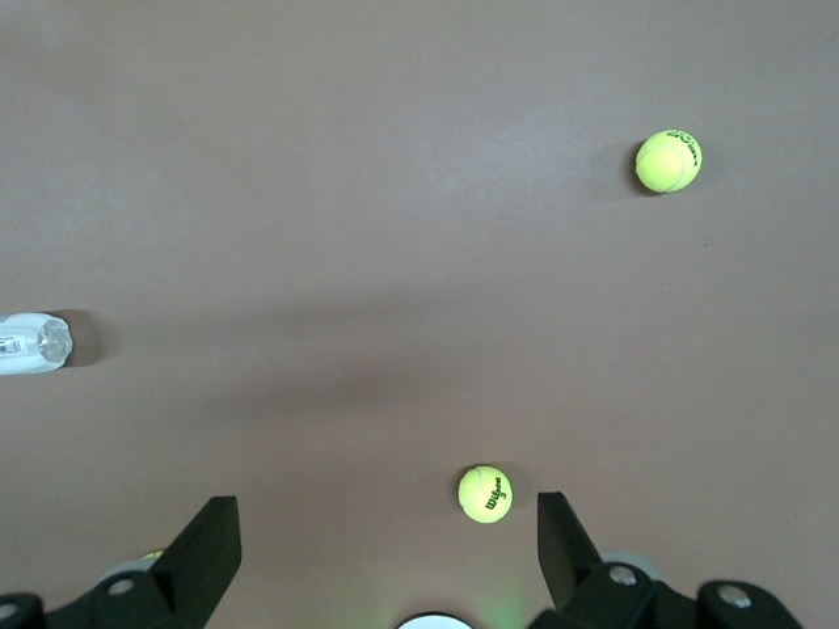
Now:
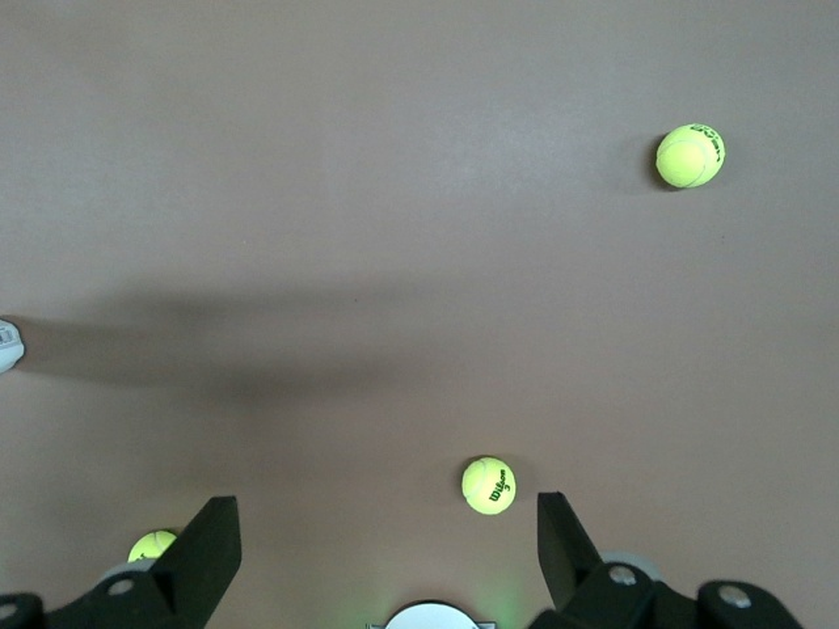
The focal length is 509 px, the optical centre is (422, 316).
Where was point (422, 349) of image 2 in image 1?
[414, 359]
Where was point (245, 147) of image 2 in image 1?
[234, 167]
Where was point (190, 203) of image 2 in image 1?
[182, 224]
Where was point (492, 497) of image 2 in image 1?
[488, 505]
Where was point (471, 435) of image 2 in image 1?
[466, 444]
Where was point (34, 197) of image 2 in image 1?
[29, 223]
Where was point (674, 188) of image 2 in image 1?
[654, 193]
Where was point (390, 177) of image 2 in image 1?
[376, 192]
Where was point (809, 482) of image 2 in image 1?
[804, 480]
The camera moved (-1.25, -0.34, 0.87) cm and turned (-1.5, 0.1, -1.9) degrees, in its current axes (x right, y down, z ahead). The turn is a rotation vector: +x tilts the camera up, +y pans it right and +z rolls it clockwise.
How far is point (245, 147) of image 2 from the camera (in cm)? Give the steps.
Same point in image 1: (234, 167)
Lens distortion: small
Corrected for the turn = (234, 167) rotated by (1.5, -0.1, 1.9) degrees = (237, 146)
Parallax in x = 237 - 245 = -8 px, too small to triangulate
Depth ~ 59.4 cm
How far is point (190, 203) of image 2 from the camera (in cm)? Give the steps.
Same point in image 1: (182, 224)
Lens distortion: small
Corrected for the turn = (182, 224) rotated by (1.5, -0.1, 1.9) degrees = (183, 202)
Parallax in x = 183 - 190 = -7 px, too small to triangulate
Depth ~ 61.0 cm
